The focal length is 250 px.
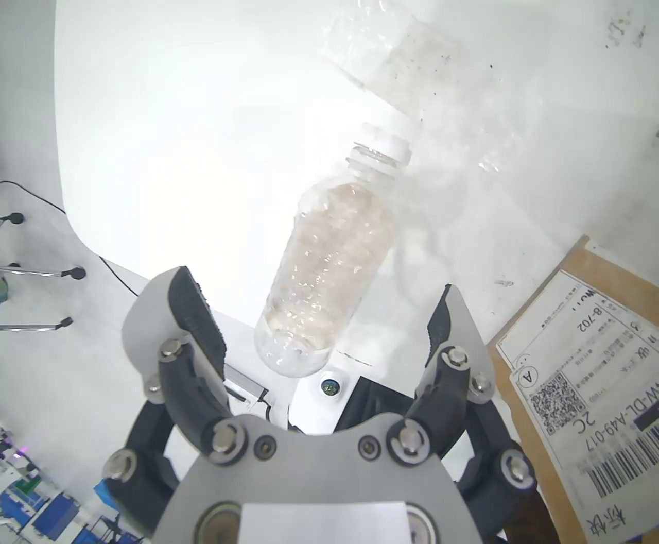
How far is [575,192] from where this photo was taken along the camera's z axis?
0.489 ft

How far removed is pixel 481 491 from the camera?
2.37 inches

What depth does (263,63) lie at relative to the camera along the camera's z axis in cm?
16.0

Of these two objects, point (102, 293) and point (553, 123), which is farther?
point (102, 293)

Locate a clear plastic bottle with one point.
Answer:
[329,269]

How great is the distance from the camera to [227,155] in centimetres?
19.4

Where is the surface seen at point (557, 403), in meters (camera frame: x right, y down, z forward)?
(0.132, 0.072, 0.126)

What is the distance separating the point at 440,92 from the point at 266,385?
4.300ft

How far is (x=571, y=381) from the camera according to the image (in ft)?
0.403

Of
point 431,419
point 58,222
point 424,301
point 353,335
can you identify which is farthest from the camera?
point 58,222

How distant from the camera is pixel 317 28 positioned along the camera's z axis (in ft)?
0.477

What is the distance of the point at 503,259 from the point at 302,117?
17.9cm

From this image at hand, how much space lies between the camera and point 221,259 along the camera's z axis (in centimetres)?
23.8

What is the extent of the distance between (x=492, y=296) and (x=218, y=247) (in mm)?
241

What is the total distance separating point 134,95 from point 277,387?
4.078ft

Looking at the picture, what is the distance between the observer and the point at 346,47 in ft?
0.481

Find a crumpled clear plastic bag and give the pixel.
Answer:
(395, 68)

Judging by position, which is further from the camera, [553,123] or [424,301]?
[424,301]

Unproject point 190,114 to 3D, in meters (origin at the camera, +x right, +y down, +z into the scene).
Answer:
(-0.102, -0.125, 0.186)
